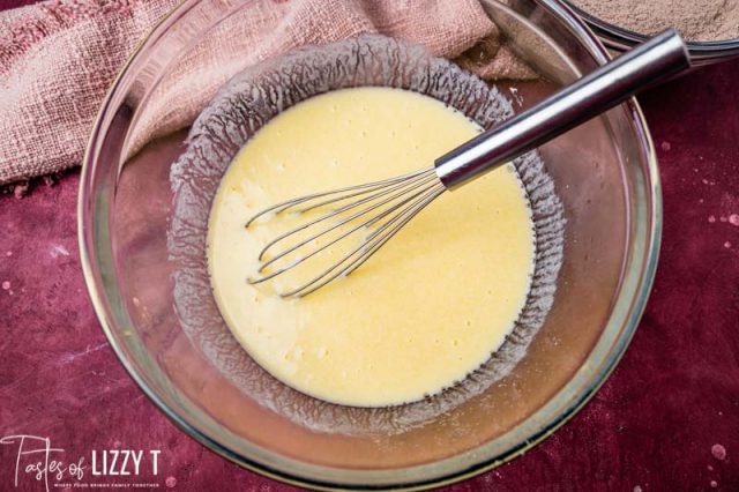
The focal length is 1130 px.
The yellow batter at (402, 282) has a width of 16.1 centimeters.
As for the yellow batter at (402, 282) and the metal utensil handle at (566, 107), the farther away is the yellow batter.
